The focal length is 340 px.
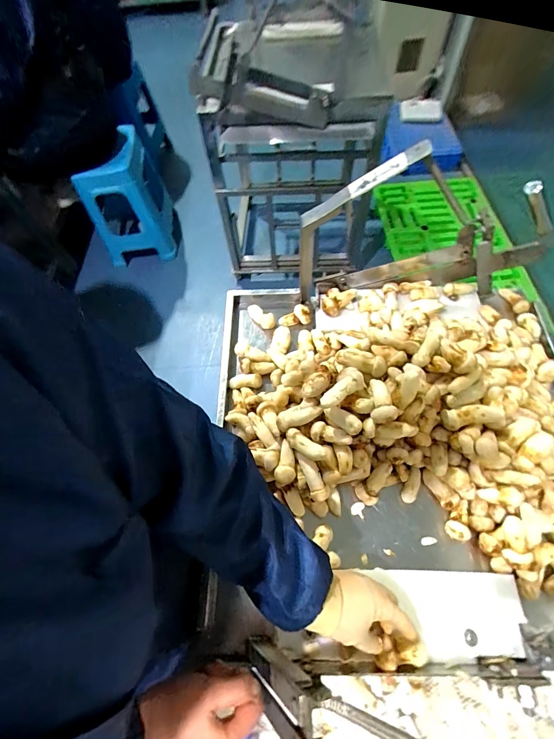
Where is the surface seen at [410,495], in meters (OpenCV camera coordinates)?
(0.200, 0.188, 0.501)

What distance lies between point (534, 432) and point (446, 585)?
23.6 centimetres

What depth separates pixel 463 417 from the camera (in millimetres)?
470

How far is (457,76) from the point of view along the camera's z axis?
1.743 meters

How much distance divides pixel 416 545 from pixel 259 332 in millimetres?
447

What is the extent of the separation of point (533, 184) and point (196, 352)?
1282 millimetres

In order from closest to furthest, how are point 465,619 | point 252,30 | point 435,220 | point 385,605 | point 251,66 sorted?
point 385,605
point 465,619
point 251,66
point 252,30
point 435,220

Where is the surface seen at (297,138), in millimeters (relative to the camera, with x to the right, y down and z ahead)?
(64, -713, 1033)

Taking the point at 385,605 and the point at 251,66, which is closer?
the point at 385,605

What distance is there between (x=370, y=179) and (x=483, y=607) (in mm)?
587

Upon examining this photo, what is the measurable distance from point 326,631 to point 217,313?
137.4 cm

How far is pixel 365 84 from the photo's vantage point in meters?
1.108

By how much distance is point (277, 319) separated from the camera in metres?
0.681

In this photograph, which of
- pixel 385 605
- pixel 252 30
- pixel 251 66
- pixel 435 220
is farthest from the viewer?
pixel 435 220

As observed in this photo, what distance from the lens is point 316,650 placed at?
423mm

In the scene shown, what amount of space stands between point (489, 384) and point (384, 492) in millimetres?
223

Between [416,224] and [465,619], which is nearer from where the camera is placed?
[465,619]

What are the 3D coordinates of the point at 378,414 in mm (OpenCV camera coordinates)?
(135, 60, 447)

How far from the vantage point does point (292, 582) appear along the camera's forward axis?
0.334 m

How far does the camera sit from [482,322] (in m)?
0.605

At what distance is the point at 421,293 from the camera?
25.12 inches

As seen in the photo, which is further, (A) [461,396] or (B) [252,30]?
(B) [252,30]

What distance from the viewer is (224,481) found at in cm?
31.8
